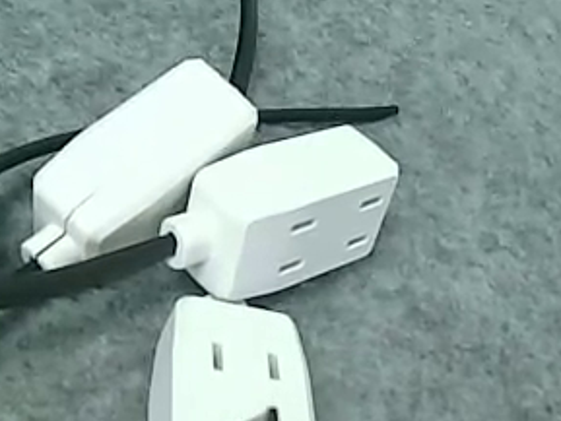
### What's the camera depth reading for the surface at column 138, row 311?
about 7.7 in

### Say which is nearer to the lens: the surface at column 92, row 20 or the surface at column 245, row 383.
the surface at column 245, row 383

### Please verify whether the lens is less than 3.7 in from the surface at column 76, row 212. Write 1 for yes and 0 for no.
0

### Could you check if the surface at column 540, row 111 is closer to the camera than 20 in? Write 1 for yes and 0 for no.
1

### distance from the surface at column 540, row 111 to the surface at column 245, row 383?
about 6.5 in

### In this picture, how far from the camera is the surface at column 65, row 169?
about 7.0 in

### From the camera, how far is the surface at column 30, row 274?
about 6.5 in

